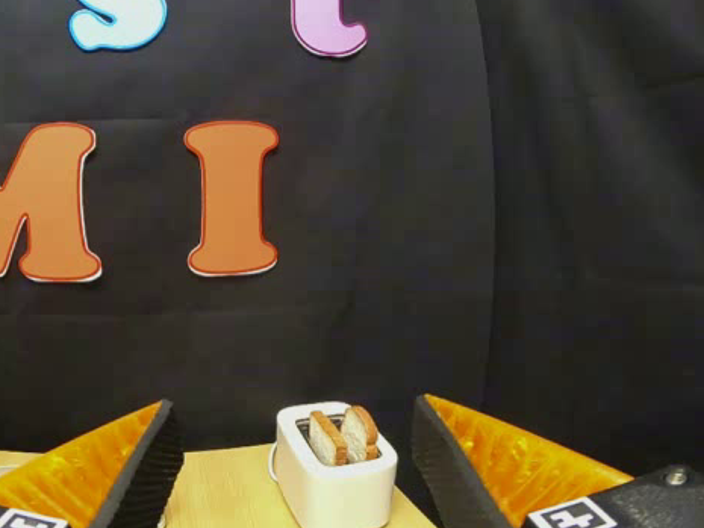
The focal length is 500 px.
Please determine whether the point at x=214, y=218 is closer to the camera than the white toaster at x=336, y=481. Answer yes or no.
No.

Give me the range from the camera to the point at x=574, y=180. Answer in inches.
Its depth is about 32.1 in.

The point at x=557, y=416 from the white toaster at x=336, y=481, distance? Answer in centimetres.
About 53.1 cm.

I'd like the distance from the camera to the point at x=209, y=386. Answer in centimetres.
The camera is 87.9 cm from the point at x=209, y=386.

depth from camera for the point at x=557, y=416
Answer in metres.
Close to 0.850 m.

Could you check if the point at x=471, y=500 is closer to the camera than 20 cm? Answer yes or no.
Yes.

